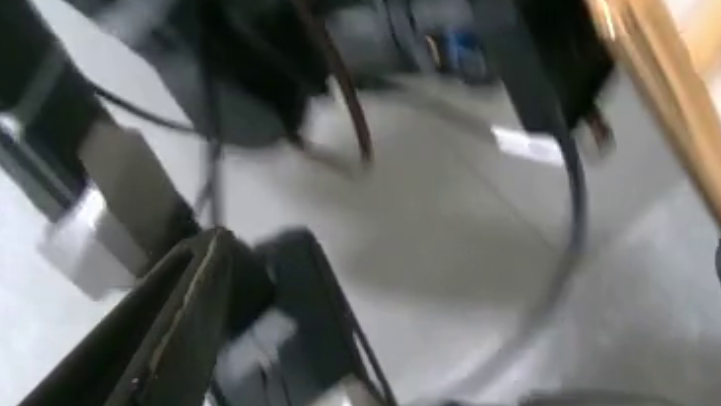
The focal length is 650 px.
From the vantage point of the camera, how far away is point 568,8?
0.243 meters

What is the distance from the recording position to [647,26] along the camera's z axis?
15.2 cm

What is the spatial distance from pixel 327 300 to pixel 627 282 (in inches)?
19.60

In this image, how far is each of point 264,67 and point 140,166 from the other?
0.509 feet

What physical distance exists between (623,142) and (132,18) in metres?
0.644

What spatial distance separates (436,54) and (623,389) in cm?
63.6

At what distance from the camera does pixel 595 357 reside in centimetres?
80.6

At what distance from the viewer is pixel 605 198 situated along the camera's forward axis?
82.6 cm

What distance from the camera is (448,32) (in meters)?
0.269

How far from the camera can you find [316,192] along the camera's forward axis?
721mm

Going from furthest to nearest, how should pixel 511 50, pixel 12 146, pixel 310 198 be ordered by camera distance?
pixel 310 198 → pixel 12 146 → pixel 511 50

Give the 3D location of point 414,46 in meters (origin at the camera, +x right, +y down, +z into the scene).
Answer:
(0.024, -0.068, 0.284)

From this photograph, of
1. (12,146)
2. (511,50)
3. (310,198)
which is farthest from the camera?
(310,198)

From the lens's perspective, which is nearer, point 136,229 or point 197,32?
point 197,32

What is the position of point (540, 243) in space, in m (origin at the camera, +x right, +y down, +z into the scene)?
(0.244, 0.054, 0.847)

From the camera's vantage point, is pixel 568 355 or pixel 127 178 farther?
pixel 568 355

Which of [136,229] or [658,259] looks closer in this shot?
[136,229]

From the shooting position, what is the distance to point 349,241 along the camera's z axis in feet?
2.525

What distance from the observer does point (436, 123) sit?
70.6 centimetres

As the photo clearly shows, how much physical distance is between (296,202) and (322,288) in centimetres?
22.0

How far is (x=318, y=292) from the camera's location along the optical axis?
516 millimetres

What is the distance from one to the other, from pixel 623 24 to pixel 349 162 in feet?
1.855

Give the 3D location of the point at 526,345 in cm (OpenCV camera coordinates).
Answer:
(24.0, 20.6, 89.1)
